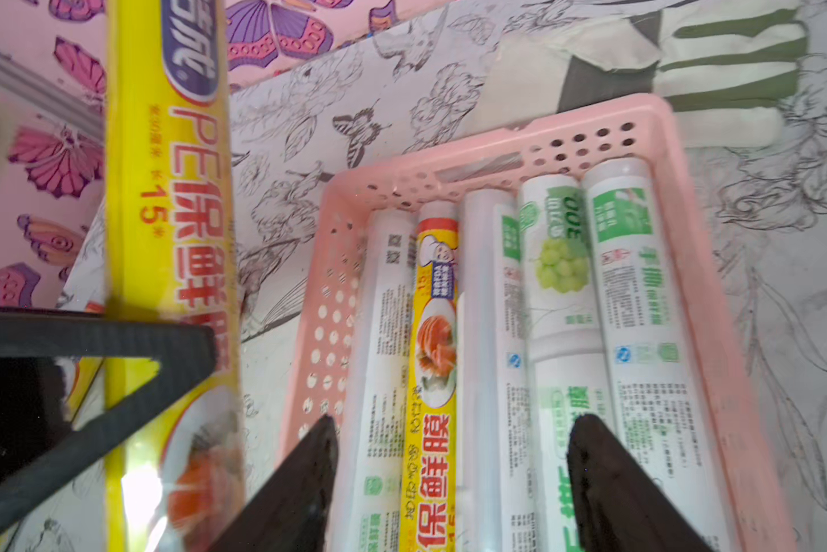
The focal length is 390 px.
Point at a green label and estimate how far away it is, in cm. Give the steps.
Pixel: (623, 217)
Opposite edges: (618, 190), (625, 235)
Size in the image = √((625 - 618)² + (235 - 190)²) = 46 px
Real size ≈ 2.8 cm
Distance from the camera = focal length × real size / size in the image = 390 × 2.8 / 46 = 23.7 cm
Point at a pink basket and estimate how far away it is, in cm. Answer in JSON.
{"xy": [566, 143], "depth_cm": 26.2}
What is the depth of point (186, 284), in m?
0.129
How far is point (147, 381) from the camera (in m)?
0.115
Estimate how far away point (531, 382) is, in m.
0.238
